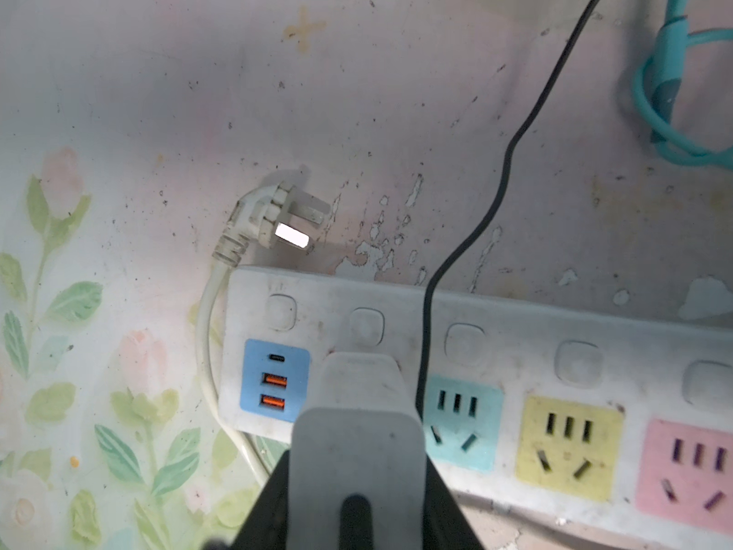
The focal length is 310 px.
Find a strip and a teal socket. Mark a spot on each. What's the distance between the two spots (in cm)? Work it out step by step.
Strip: pixel (522, 328), depth ≈ 12.4 cm
Teal socket: pixel (460, 424), depth ≈ 12.9 cm
Difference across the image ≈ 4.5 cm
Depth difference = 12.9 − 12.4 = 0.5 cm
Straight-line distance = √(difference across the image² + depth difference²) = √(4.5² + 0.5²) = 4.5 cm
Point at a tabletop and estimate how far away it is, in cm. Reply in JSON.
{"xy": [237, 95], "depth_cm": 18.3}
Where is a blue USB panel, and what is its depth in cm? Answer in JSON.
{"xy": [275, 376], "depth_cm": 15.0}
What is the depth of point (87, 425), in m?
0.219
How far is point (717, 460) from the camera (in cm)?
11.3
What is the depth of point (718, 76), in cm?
13.0
